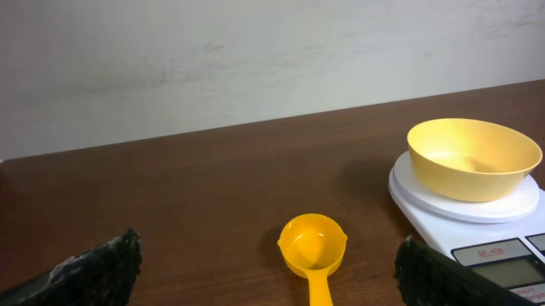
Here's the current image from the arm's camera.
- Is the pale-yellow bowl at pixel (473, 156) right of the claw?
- yes
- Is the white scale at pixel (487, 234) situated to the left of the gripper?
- no
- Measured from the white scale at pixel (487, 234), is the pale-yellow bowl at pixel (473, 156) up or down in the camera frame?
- up
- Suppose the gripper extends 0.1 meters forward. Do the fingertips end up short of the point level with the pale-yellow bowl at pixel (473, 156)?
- yes
